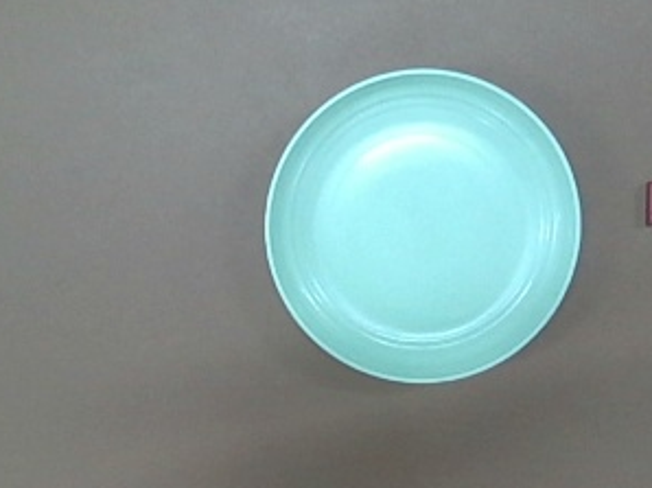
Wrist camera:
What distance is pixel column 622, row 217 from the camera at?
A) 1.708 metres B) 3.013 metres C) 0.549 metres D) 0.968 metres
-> C
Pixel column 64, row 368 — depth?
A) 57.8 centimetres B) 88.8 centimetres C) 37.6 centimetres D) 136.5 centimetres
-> A
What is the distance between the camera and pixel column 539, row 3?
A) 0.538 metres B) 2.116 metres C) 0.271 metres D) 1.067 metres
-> A
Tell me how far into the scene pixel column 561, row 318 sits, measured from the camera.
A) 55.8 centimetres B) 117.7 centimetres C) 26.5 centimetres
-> A
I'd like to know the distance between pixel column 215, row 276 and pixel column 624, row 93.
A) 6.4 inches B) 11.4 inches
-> B
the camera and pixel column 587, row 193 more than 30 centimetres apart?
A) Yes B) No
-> A
